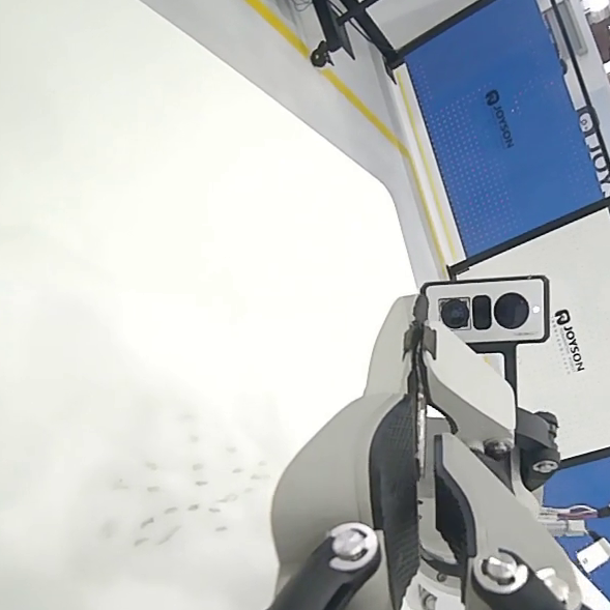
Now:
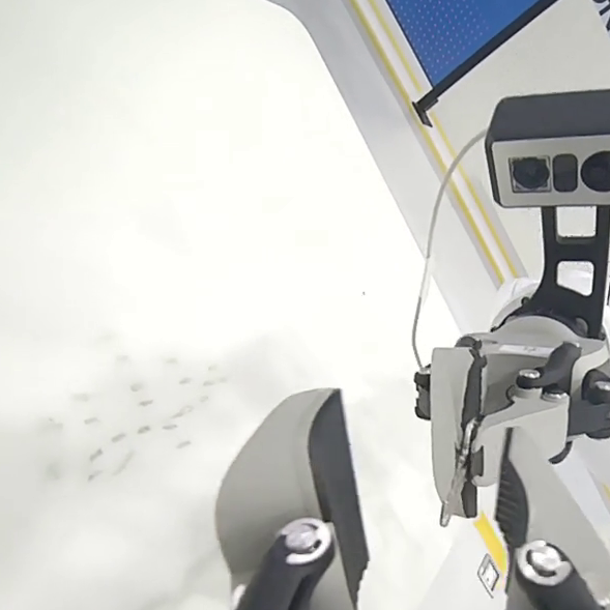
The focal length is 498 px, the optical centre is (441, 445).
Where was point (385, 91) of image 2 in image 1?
[427, 252]
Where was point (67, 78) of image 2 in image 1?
[214, 200]
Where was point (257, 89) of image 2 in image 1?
[349, 241]
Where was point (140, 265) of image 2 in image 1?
[229, 362]
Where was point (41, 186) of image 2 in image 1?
[172, 281]
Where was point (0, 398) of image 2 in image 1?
[87, 451]
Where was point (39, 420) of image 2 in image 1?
[112, 479]
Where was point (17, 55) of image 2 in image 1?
[181, 172]
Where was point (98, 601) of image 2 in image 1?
out of view
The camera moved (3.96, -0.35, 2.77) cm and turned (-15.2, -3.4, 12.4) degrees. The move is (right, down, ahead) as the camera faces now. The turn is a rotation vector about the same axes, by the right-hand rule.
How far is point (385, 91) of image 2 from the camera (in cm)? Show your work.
In image 1: (427, 252)
Lens distortion: too large to triangulate
Depth by eye ≈ 247.6 cm
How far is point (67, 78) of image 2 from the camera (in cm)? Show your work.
In image 1: (214, 200)
Lens distortion: too large to triangulate
Depth by eye ≈ 28.5 cm
